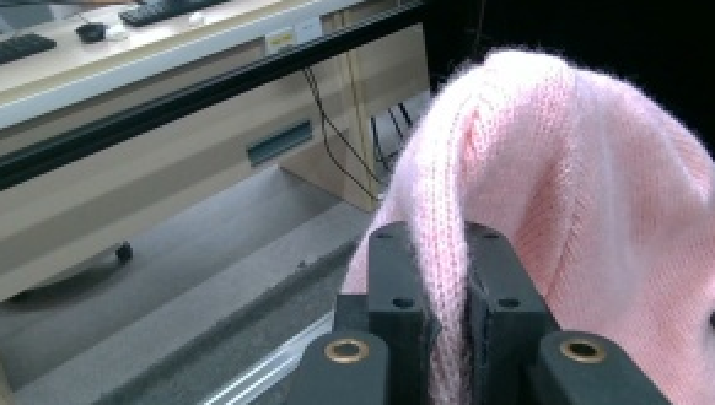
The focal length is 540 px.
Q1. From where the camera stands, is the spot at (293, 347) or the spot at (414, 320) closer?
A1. the spot at (414, 320)

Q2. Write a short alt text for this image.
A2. A black robotic gripper holds a pink knitted item in a room with a long desk.

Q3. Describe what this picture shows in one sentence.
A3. A dark two-fingered gripper is pinching a soft pink knit fabric item, with a light wood-toned desk, hanging cables and a grey floor behind it.

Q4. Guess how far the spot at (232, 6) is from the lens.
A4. 1.40 m

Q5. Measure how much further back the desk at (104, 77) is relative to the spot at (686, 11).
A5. 0.16 m

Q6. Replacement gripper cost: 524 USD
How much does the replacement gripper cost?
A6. The replacement gripper costs 524 USD.

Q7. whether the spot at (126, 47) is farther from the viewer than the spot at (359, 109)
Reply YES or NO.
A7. NO

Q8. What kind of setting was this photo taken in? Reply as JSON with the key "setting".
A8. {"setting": "indoor office or lab"}

